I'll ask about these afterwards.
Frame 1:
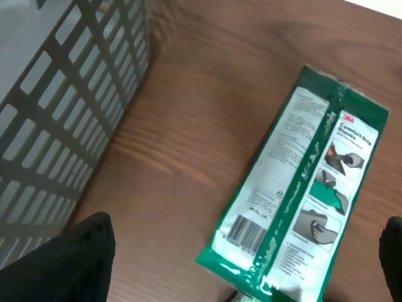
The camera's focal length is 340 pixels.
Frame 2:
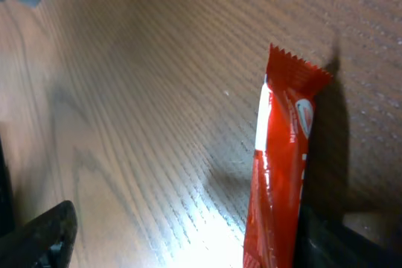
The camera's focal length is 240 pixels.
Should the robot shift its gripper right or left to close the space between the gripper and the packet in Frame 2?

Right.

